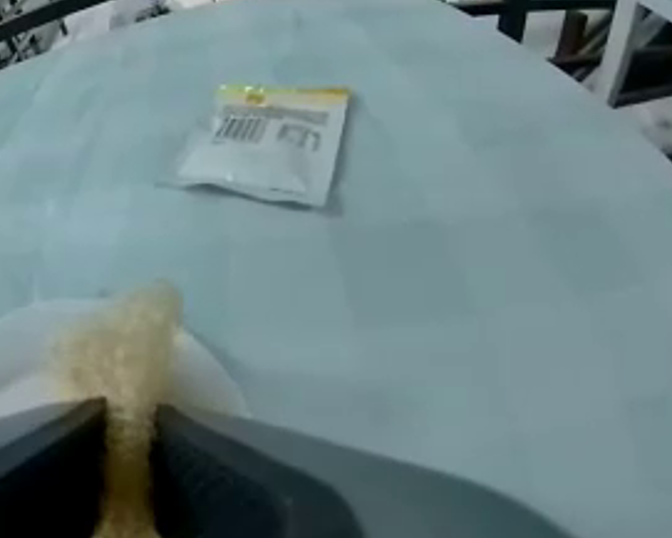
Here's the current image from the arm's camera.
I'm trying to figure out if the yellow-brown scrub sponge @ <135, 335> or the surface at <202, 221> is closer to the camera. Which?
yellow-brown scrub sponge @ <135, 335>
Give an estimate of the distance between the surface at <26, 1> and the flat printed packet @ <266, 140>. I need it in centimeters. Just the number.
262.1
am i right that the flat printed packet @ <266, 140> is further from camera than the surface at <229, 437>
yep
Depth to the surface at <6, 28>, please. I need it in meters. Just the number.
0.381
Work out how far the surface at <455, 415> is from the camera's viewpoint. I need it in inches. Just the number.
5.6
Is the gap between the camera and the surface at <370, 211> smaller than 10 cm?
nope
